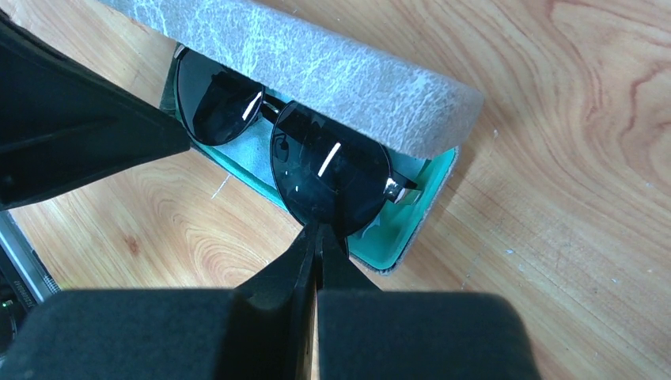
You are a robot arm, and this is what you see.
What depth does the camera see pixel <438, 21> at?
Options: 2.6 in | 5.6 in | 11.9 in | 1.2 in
5.6 in

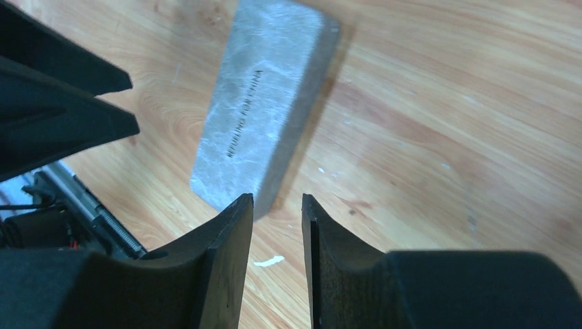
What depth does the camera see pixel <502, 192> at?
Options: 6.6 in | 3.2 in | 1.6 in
6.6 in

